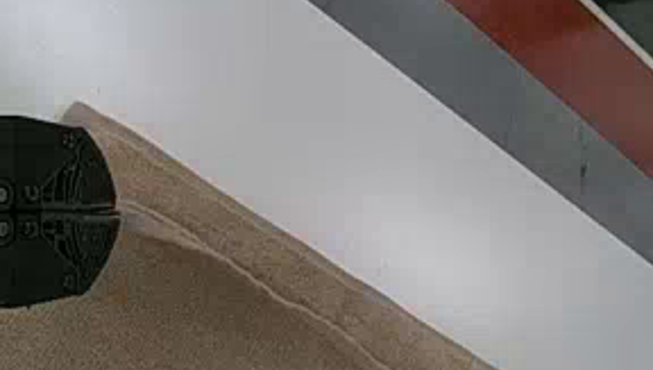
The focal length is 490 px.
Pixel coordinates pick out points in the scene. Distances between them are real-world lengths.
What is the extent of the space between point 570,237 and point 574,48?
239.0 cm

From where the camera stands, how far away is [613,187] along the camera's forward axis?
222.6cm

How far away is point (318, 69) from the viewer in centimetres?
38.4

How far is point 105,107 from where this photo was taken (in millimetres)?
280

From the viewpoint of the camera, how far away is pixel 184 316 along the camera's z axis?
0.259 metres

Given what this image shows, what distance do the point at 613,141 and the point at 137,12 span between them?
98.88 inches

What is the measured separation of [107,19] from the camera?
0.997 ft

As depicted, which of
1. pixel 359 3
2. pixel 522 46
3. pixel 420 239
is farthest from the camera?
pixel 522 46

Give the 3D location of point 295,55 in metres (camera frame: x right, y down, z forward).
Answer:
(-0.024, -0.097, 0.377)

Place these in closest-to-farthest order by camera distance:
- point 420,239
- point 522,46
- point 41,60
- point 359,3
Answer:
1. point 41,60
2. point 420,239
3. point 359,3
4. point 522,46

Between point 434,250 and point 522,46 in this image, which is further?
point 522,46

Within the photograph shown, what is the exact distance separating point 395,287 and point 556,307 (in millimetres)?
168

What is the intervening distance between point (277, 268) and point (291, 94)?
13.2 cm

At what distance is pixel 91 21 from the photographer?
29.7 centimetres

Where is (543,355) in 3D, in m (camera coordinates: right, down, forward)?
(0.169, 0.134, 0.394)

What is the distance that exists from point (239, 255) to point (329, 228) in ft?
0.233

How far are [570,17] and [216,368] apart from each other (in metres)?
2.864

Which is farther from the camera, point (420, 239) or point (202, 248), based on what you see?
point (420, 239)

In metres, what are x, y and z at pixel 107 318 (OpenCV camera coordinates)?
(-0.112, 0.068, 0.237)

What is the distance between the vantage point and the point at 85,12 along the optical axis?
29.7 cm

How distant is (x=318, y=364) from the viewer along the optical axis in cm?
28.8

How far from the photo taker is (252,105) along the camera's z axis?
0.338m

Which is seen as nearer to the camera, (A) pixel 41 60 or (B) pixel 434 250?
(A) pixel 41 60
